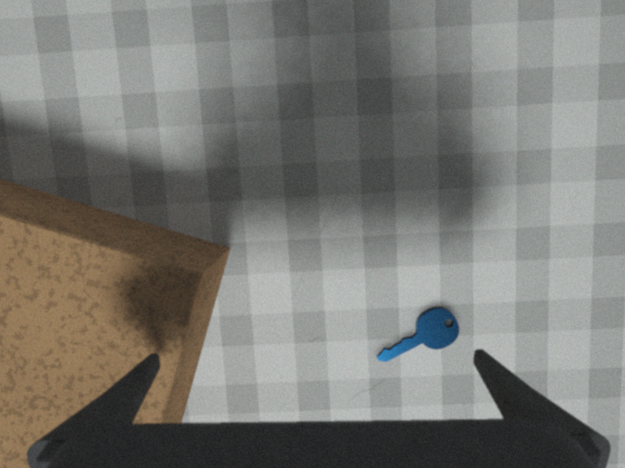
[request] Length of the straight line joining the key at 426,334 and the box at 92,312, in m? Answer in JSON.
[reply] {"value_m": 0.14}
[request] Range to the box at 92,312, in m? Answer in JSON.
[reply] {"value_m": 0.16}
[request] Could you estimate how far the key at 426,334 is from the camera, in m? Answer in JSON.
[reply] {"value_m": 0.21}
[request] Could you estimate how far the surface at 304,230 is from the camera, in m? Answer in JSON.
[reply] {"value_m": 0.21}
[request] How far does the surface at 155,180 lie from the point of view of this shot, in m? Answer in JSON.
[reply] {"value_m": 0.20}
